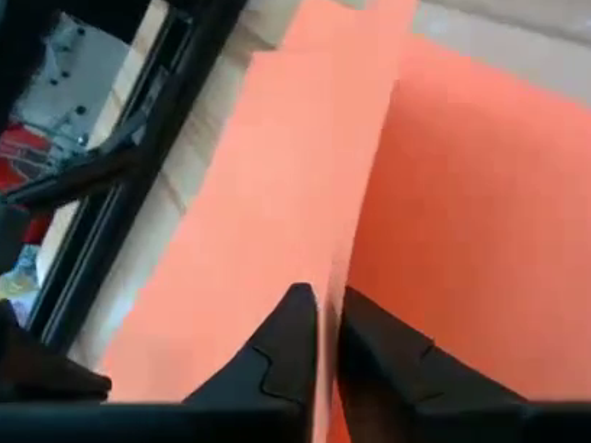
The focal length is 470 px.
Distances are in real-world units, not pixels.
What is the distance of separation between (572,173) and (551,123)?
0.019 metres

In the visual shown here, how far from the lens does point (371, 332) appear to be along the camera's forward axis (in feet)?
0.258

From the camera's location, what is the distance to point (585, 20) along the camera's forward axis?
15.1 centimetres

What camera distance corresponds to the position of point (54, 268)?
401mm

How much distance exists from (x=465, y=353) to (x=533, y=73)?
0.316 feet

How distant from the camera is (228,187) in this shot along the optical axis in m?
0.284

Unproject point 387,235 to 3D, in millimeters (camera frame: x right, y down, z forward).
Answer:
(36, 5, 187)

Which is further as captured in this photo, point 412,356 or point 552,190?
point 552,190

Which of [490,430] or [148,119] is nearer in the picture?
[490,430]

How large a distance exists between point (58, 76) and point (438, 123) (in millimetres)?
3667

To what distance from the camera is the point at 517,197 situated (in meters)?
0.153

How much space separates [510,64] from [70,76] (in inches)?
144.27

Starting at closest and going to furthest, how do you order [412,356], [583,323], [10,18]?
[412,356], [583,323], [10,18]

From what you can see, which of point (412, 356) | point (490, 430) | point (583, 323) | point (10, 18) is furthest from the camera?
point (10, 18)

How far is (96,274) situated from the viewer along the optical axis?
371 mm

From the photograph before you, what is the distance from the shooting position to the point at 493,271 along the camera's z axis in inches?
6.02

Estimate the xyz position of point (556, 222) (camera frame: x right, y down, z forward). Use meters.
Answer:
(0.078, 0.000, 0.142)

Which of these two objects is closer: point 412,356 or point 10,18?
point 412,356

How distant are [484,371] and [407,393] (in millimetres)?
101

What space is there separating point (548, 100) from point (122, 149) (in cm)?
27.4

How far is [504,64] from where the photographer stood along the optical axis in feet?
0.550

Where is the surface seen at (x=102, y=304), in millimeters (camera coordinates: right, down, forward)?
(-156, 67, 373)

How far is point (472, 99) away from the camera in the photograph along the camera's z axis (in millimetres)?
174
